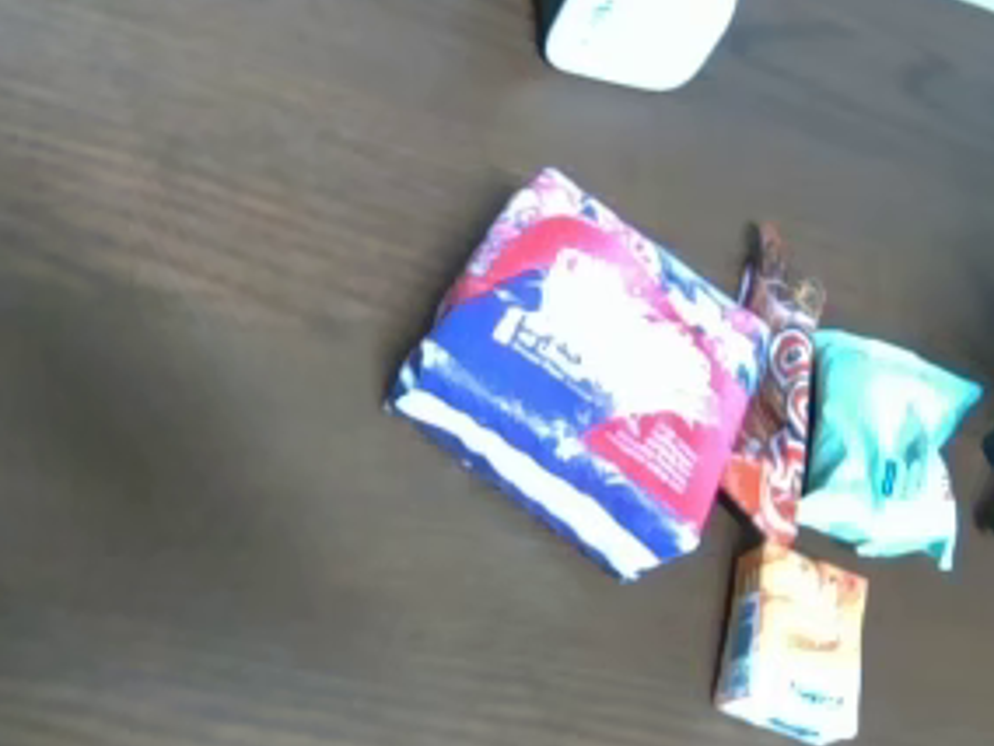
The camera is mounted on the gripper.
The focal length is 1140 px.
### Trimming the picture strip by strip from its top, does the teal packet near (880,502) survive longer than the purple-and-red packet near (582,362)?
Yes.

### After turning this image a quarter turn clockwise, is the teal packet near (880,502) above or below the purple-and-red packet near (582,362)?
Below.

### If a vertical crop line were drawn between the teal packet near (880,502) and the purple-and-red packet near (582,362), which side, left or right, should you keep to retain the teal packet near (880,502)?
Right.

